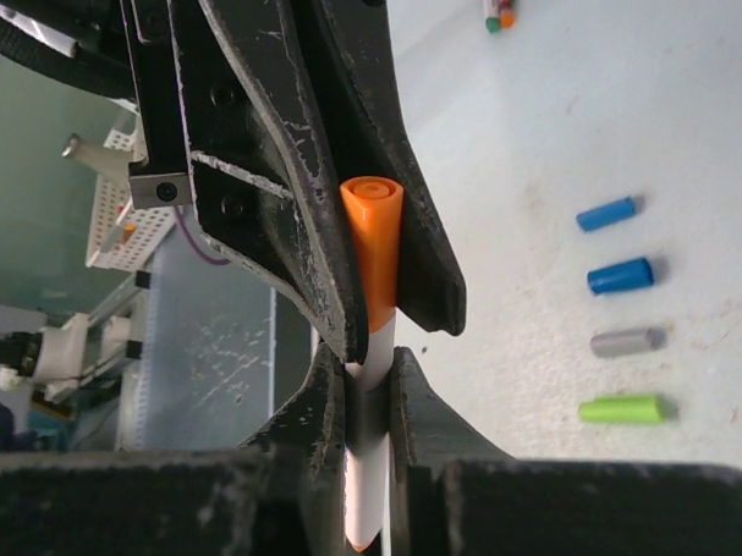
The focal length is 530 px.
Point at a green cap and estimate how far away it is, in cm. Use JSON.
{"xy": [614, 408], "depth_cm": 27.5}
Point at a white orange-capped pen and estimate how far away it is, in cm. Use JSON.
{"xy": [373, 194], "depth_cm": 9.9}
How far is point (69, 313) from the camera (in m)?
2.13
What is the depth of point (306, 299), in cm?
11.6
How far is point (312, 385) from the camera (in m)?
0.11
